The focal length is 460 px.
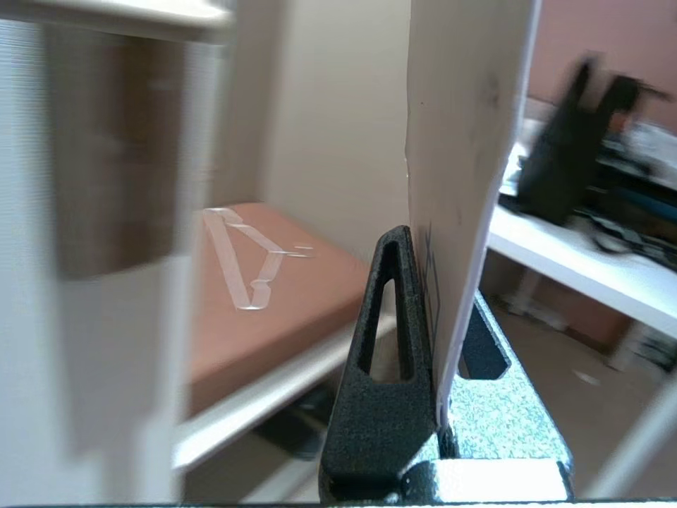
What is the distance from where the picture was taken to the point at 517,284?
2.021 metres

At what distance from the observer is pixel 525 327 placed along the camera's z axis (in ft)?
6.259

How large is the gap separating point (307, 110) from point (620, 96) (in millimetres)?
663

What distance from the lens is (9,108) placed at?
0.218m

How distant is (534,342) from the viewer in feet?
6.023

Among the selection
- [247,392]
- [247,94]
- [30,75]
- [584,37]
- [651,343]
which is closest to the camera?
[30,75]

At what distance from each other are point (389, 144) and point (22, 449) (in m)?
0.817

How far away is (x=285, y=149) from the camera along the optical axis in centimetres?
115.5

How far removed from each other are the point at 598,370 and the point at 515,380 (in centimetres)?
204.3

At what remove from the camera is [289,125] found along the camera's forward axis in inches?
44.48

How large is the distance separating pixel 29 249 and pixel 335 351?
0.716 metres

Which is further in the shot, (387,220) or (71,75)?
(387,220)

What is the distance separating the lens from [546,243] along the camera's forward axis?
33.71 inches

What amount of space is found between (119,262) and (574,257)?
2.583 ft

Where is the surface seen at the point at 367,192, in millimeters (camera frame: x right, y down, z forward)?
(69, -139, 1036)

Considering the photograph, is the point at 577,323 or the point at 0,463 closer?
the point at 0,463

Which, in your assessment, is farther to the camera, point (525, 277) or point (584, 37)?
point (525, 277)

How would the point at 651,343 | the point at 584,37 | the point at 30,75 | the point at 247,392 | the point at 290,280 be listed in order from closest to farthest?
the point at 30,75 → the point at 247,392 → the point at 290,280 → the point at 584,37 → the point at 651,343

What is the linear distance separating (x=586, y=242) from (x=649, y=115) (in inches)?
33.71

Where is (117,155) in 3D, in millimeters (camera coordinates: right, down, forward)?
(-114, -51, 248)

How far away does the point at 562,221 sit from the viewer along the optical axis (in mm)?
957

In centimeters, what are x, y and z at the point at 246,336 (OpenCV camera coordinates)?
(-14.8, 13.4, 76.5)

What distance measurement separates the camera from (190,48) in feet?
0.823
